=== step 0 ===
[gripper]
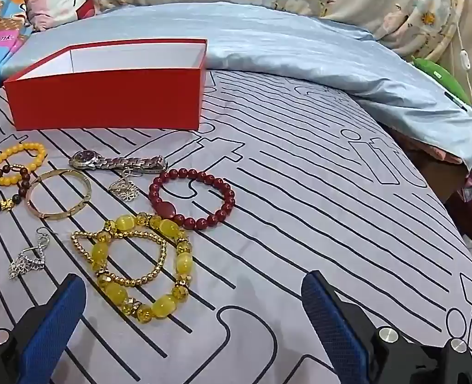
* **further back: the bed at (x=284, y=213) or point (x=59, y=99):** point (x=59, y=99)
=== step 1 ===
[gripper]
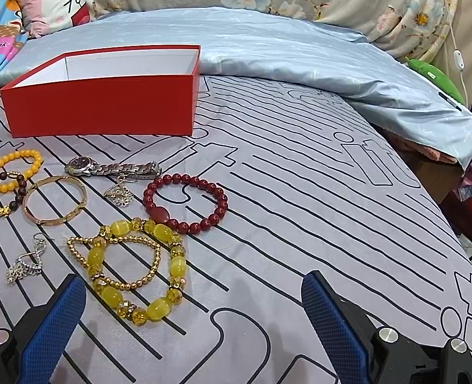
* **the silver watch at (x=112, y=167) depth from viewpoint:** 23 cm
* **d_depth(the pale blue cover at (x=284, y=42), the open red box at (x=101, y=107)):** 43 cm
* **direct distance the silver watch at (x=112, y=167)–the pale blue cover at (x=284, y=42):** 64 cm
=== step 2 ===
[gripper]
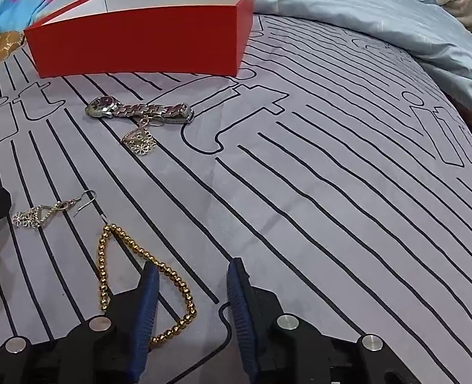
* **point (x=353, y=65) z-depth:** 27 cm
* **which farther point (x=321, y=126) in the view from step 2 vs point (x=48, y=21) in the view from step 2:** point (x=48, y=21) in the view from step 2
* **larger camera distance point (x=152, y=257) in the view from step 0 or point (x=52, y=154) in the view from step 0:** point (x=52, y=154) in the view from step 0
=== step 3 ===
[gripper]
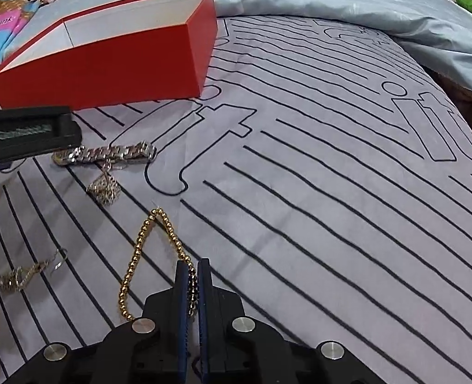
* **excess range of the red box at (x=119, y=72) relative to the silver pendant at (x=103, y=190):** 3 cm
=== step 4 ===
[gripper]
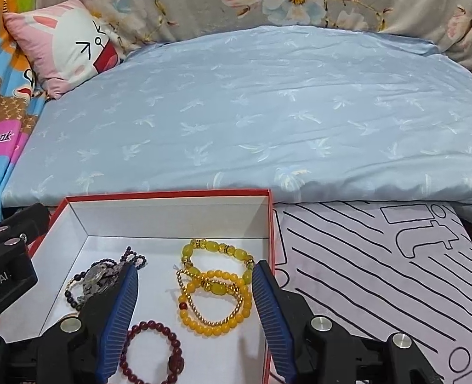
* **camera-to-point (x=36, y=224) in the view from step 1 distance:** 18 cm
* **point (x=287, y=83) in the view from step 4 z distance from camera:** 54 cm
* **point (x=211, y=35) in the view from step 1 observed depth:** 63 cm
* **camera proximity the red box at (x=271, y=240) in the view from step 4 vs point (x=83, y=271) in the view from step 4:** the red box at (x=271, y=240) in the view from step 4
